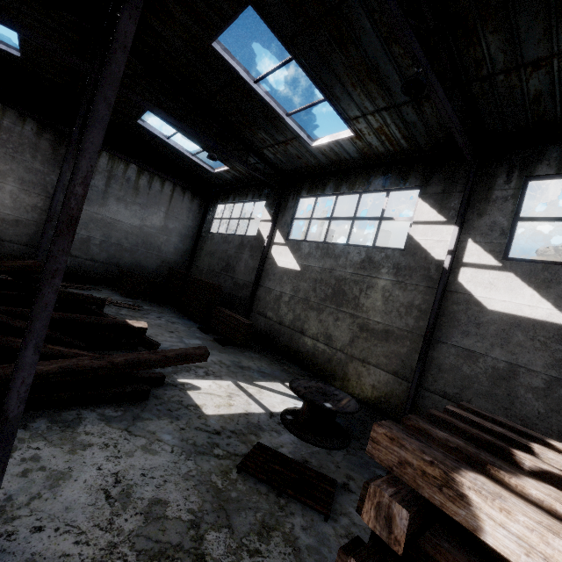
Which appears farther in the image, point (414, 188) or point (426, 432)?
point (414, 188)

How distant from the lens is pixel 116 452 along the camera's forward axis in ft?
12.5

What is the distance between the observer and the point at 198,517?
10.4ft

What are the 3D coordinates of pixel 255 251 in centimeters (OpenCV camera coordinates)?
(-132, -150, 1433)

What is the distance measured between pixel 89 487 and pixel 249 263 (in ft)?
38.5

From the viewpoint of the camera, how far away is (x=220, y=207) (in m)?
39.1

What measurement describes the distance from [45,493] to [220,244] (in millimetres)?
14920

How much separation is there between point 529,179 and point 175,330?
38.2ft

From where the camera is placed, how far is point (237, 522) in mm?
3264

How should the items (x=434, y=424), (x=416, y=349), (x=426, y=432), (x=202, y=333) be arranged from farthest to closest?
(x=202, y=333), (x=416, y=349), (x=434, y=424), (x=426, y=432)

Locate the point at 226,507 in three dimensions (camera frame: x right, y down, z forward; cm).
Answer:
(-66, 276, 343)

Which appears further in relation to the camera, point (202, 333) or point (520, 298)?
point (202, 333)

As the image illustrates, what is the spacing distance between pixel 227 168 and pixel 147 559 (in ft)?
50.2

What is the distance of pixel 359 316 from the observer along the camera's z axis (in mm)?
9188

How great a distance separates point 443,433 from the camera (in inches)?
85.0

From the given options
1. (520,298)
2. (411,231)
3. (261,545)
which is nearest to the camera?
(261,545)

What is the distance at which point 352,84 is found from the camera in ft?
23.7

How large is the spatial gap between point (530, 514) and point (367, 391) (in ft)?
24.6

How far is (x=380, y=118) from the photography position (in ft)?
26.2

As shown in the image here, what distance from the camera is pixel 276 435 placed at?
5344 millimetres

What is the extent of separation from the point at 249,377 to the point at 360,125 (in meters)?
8.19

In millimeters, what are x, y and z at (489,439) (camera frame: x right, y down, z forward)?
(1715, 1303, 2311)

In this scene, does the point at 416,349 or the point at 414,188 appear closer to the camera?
the point at 416,349
